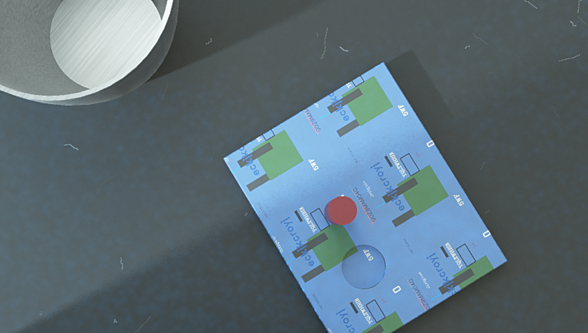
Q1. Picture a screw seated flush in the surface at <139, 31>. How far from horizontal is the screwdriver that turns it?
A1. 90 degrees.

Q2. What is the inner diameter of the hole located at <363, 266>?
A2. 2.1 centimetres.

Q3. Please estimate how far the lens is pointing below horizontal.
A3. 86 degrees.

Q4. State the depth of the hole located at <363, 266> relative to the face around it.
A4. 0.3 centimetres.

